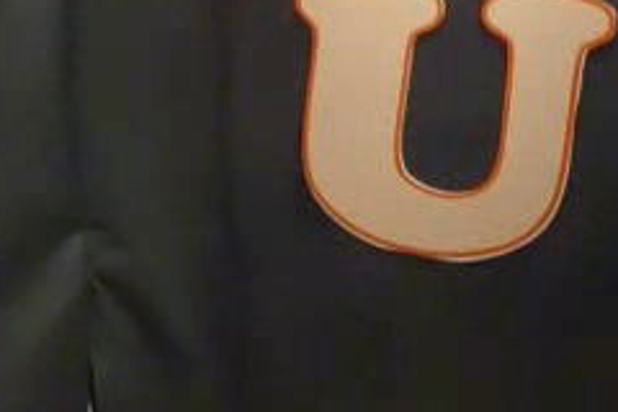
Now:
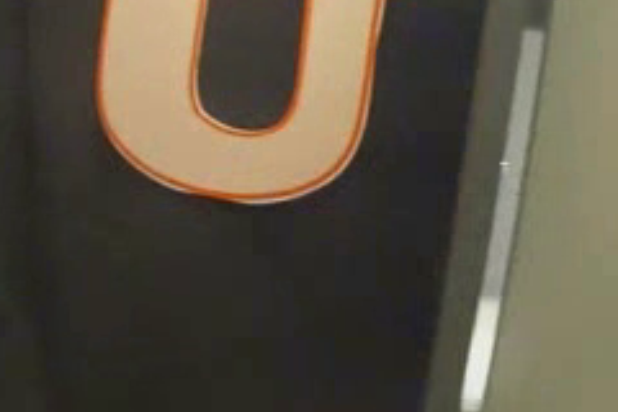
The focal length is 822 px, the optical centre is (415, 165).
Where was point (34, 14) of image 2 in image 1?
[233, 75]
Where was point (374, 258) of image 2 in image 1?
[580, 315]
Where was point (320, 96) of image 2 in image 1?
[522, 160]
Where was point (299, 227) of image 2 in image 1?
[504, 284]
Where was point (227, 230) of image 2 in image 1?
[433, 286]
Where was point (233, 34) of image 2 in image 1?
[435, 101]
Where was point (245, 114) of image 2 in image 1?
[449, 177]
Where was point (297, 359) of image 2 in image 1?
[504, 408]
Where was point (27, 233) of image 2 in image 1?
[230, 285]
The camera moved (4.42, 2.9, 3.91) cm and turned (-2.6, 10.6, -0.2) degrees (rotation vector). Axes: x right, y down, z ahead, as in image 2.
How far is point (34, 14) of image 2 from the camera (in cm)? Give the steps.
In image 1: (233, 75)
Lens distortion: too large to triangulate
Depth: about 76.6 cm
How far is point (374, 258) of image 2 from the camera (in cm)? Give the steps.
In image 1: (580, 315)
Lens distortion: too large to triangulate
Depth: about 77.1 cm
